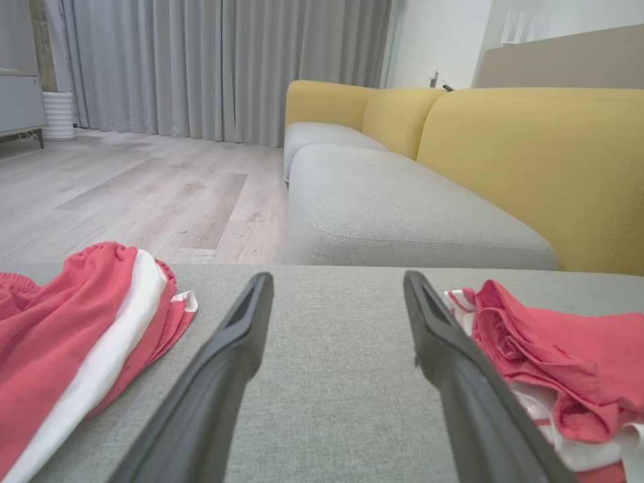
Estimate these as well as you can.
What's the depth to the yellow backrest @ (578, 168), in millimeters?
704 mm or so.
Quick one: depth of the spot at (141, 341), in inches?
About 8.6 in.
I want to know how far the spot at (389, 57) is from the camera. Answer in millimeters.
Somewhere near 3159 mm.
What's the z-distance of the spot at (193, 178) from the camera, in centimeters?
Estimated at 204.7 cm.
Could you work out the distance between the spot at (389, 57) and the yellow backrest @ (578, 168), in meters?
Approximately 2.931 m.
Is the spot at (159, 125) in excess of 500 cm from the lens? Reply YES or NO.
NO
